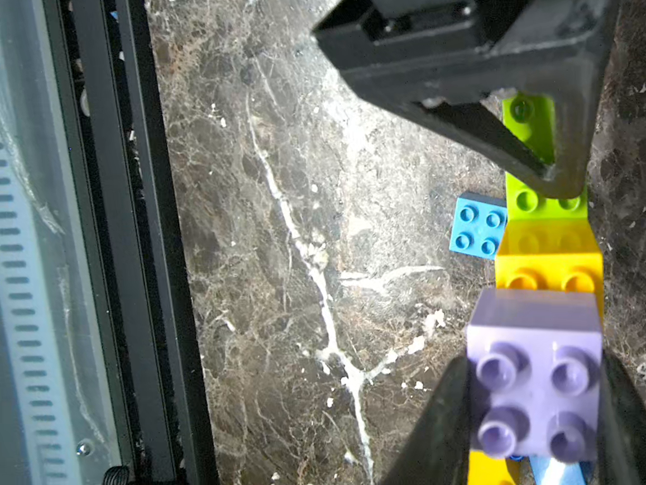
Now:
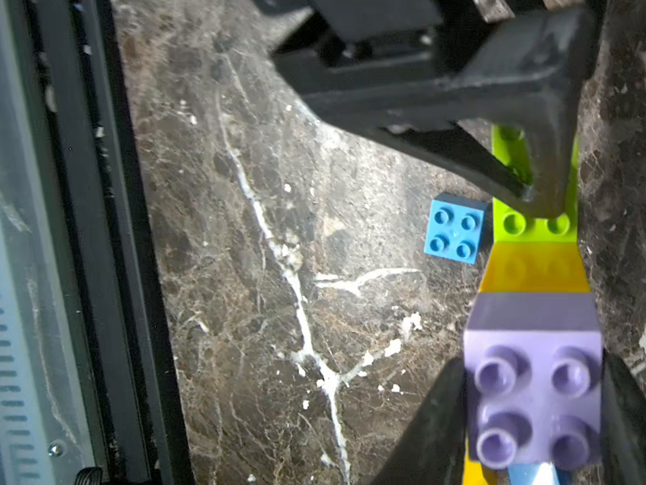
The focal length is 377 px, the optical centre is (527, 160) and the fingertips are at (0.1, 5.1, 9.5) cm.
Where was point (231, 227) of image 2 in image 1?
[259, 227]
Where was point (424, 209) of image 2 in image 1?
[448, 208]
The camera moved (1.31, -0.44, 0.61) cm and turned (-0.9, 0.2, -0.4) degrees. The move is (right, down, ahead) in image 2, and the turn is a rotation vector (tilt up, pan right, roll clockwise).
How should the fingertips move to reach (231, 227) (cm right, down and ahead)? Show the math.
Same point in image 1: (259, 227)
Lens distortion: small
With the camera's turn undone = (259, 227) rotated by (0.9, -0.2, 0.4) degrees = (257, 219)
Shift in x = 257 - 231 = 26 px
Pixels from centre = 257 - 527 = -270 px
Depth = (focal length * move right - pixels from centre * move ahead) / shift = (377 * 1.31 - (-270) * 0.61) / 26 = (493.87 - (-164.7)) / 26 = 658.57 / 26 = 25.3 cm
Right of the camera ≈ -19.9 cm
Down from the camera ≈ 4.2 cm
From the fingertips = (right, down, depth) - fingertips = (-19.9, 4.2, 25.3) - (0.1, 5.1, 9.5) = (-20.0, -0.9, 15.8) cm
Is that point where the fingertips would close? no
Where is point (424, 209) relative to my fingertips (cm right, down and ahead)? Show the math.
Same point in image 1: (448, 208)
Lens distortion: small
With the camera's turn undone = (448, 208) rotated by (0.9, -0.2, 0.4) degrees = (446, 201)
Shift in x = 446 - 424 = 22 px
Pixels from centre = 446 - 527 = -81 px
Depth = (focal length * move right - pixels from centre * move ahead) / shift = (377 * 1.31 - (-81) * 0.61) / 22 = (493.87 - (-49.41)) / 22 = 543.28 / 22 = 24.7 cm
Right of the camera ≈ -6.7 cm
Down from the camera ≈ 3.0 cm
From the fingertips = (right, down, depth) - fingertips = (-6.7, 3.0, 24.7) - (0.1, 5.1, 9.5) = (-6.8, -2.1, 15.2) cm
Is that point where the fingertips would close? no
